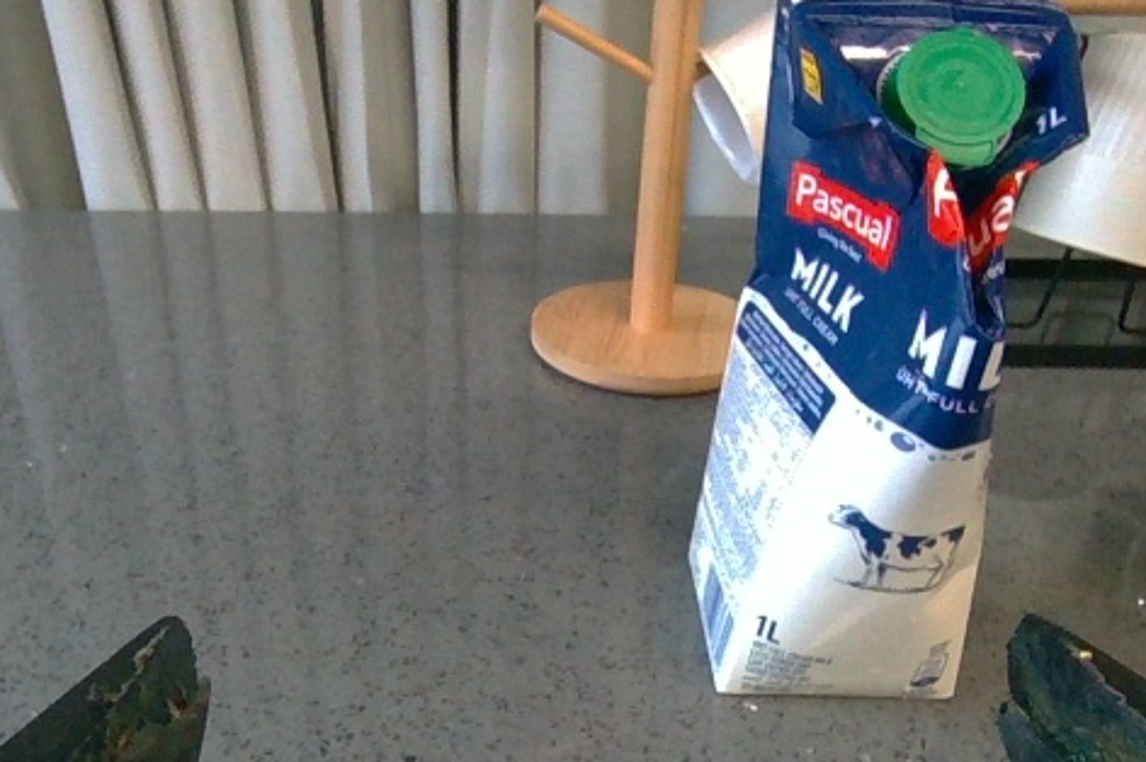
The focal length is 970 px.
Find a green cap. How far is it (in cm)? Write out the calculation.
Pixel: (952, 91)
Endpoints: (907, 51), (1009, 130)
Apparent span = √((1009 − 907)² + (130 − 51)²) = 129 px
True span ≈ 3.0 cm
Distance from the camera = focal length × true span / apparent span = 970 × 3.0 / 129 = 22.6 cm
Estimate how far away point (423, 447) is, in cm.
43.5
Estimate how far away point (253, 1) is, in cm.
64.9
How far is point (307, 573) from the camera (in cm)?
35.5
